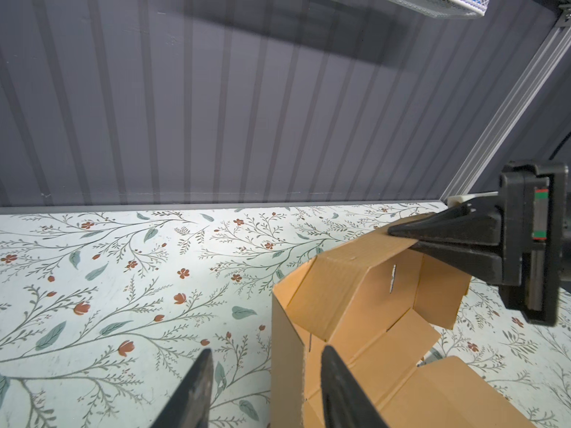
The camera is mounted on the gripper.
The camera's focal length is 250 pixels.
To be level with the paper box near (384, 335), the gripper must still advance 0.140m.
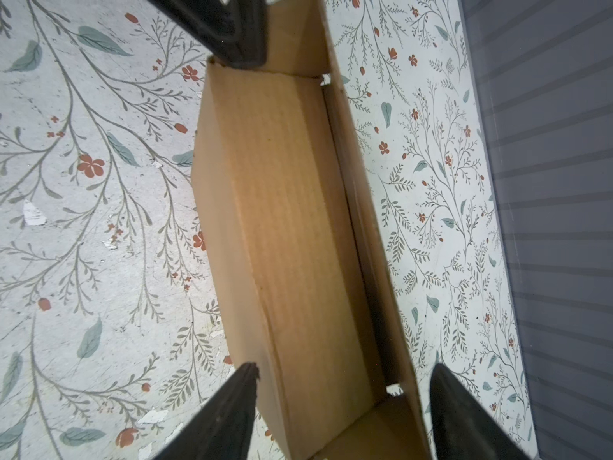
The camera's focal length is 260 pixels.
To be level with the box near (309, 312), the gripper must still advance 0.021m.
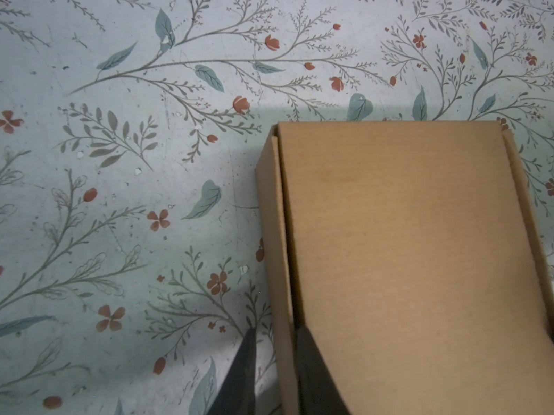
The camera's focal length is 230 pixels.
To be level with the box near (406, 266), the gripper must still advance 0.025m.
